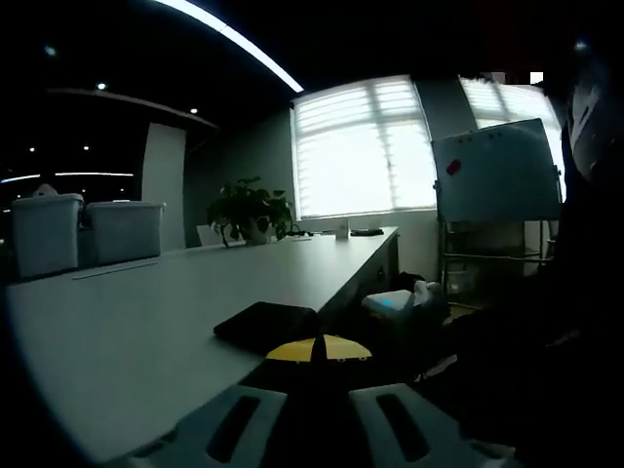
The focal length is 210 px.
Query: Distance from camera: which is greater, the surface at <389, 86> or the potted plant located at <249, 210>?
Result: the surface at <389, 86>
Query: I need to know which of the surface at <422, 80> and the surface at <192, 337> is farther from the camera.
Result: the surface at <422, 80>
Query: Which is further off, the surface at <454, 270> or the surface at <144, 189>?
Result: the surface at <144, 189>
Query: How far off is the surface at <338, 106> from whoever took this picture?
Result: ~2.31 m
